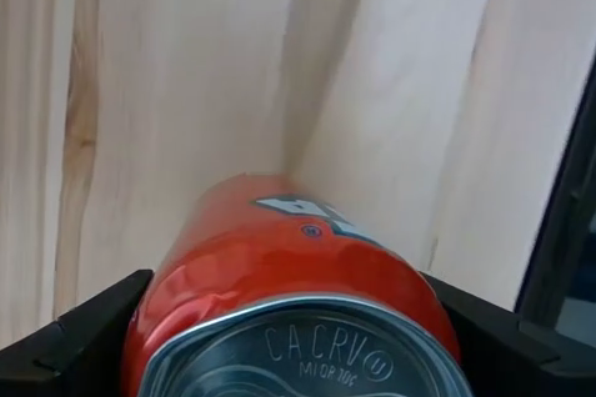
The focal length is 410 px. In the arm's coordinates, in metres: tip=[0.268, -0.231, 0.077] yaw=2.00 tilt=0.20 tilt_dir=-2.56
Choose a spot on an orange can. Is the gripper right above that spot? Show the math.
Orange can: pixel (293, 285)
Going straight down, the gripper lands at: (276, 289)
Error right in the picture: about -0.001 m
Error up in the picture: about 0.017 m
Picture right, in the arm's axes = (cos(yaw), sin(yaw)) = (cos(2.00), sin(2.00)) = (-0.416, 0.909)
Picture up, in the arm's axes = (-sin(yaw), cos(yaw)) = (-0.909, -0.416)
Move = error right * picture right + error up * picture up = -0.001 * (-0.416, 0.909) + 0.017 * (-0.909, -0.416) = (-0.015, -0.008) m
New position = tip + move = (0.268, -0.231) + (-0.015, -0.008) = (0.253, -0.239) m
Length of the move = sqrt((-0.015)^2 + (-0.008)^2) = 0.017 m
Lined up (within 0.02 m)? 0.017 < 0.02, so yes
